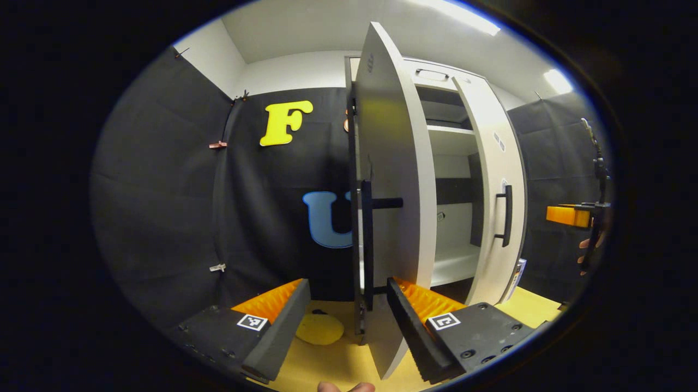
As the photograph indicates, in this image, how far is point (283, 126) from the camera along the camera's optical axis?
810 millimetres

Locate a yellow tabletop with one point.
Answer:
(338, 365)

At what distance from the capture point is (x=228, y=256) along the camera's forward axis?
2.236ft

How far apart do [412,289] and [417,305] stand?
2.2 cm

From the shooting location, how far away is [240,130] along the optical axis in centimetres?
75.3

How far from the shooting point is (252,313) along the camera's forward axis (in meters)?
0.071

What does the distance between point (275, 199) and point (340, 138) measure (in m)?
0.481

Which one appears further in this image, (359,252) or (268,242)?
(268,242)

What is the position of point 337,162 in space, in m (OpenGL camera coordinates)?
(-0.053, 0.208, -0.849)

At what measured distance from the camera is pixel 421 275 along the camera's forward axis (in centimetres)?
11.5

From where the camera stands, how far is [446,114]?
21.33 inches

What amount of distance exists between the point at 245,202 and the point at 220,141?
39.5 centimetres

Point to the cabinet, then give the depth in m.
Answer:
(463, 163), 0.628 m

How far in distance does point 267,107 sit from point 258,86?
0.933ft

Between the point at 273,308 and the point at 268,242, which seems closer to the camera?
the point at 273,308

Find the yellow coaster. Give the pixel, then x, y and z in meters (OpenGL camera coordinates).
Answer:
[319,329], at (-0.109, -0.572, -0.489)

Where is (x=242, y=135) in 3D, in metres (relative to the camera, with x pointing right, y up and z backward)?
(-0.568, 0.392, -0.757)

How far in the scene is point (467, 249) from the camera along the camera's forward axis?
22.63 inches

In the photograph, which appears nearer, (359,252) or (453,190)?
(359,252)

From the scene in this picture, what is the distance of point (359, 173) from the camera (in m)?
0.364
